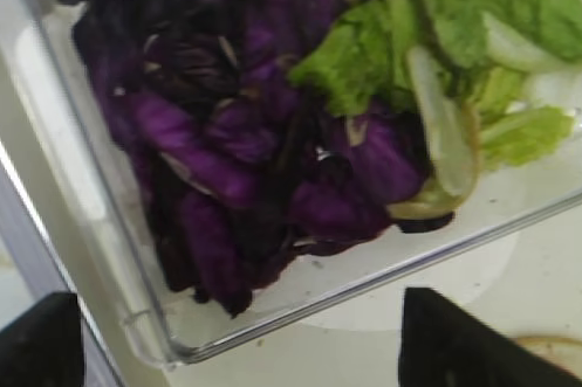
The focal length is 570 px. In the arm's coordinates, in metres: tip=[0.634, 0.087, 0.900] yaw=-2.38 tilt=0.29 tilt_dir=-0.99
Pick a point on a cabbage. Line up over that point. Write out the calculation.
Cabbage: at (248, 167)
Spot straight below the gripper: (227, 258)
Error right in the picture ≈ 0.008 m
Error up in the picture ≈ 0.031 m
Picture right, in the arm's axes = (cos(yaw), sin(yaw)) = (cos(-2.38), sin(-2.38)) = (-0.724, -0.690)
Picture up, in the arm's axes = (-sin(yaw), cos(yaw)) = (0.690, -0.724)
Move = error right × picture right + error up × picture up = 0.008 × (-0.724, -0.690) + 0.031 × (0.690, -0.724) = (0.016, -0.028) m
Target = tip + move = (0.634, 0.087) + (0.016, -0.028) = (0.650, 0.059) m
Distance to move = √(0.016² + (-0.028)²) = 0.032 m
Already lined up (within 0.02 m)? 0.032 ≥ 0.02, so no
